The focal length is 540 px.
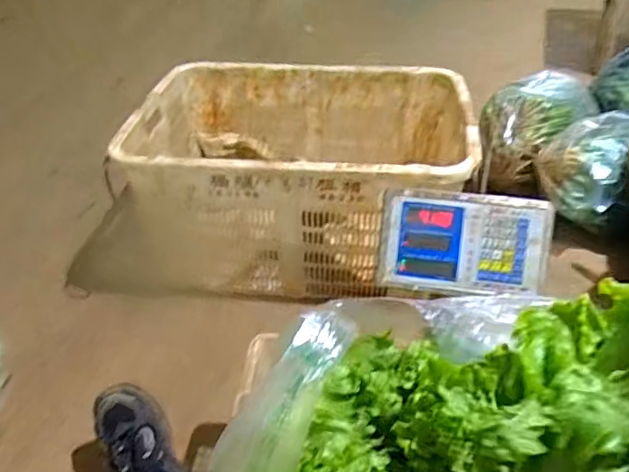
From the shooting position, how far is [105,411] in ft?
2.543

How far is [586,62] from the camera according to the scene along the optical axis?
2333 mm

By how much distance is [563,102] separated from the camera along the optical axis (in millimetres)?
1321

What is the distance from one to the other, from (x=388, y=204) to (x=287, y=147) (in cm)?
65.4

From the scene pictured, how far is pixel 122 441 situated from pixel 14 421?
13.08 inches

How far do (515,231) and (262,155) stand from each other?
78.1 cm

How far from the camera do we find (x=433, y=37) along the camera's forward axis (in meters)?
2.452

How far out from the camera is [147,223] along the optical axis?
116.0 cm

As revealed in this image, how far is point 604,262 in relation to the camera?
4.008 feet

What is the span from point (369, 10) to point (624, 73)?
1.258m

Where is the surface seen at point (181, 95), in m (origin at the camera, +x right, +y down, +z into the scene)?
(-0.322, -0.341, 1.310)

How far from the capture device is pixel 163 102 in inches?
49.42

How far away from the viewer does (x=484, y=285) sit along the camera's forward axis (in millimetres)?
786

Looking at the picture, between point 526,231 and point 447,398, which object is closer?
point 447,398

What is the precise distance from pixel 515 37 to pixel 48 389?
2.278 m

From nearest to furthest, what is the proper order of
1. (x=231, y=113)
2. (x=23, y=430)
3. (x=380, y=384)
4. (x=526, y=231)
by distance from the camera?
(x=380, y=384)
(x=526, y=231)
(x=23, y=430)
(x=231, y=113)

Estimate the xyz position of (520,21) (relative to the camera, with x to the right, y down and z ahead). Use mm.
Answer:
(902, -939, 2371)

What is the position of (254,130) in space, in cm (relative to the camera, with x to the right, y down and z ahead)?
(-15.4, -26.8, 138.0)

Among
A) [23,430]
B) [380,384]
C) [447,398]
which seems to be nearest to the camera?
[447,398]

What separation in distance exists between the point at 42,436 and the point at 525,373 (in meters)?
0.908

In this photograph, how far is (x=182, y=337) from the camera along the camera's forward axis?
1106mm

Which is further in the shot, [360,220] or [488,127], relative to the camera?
[488,127]
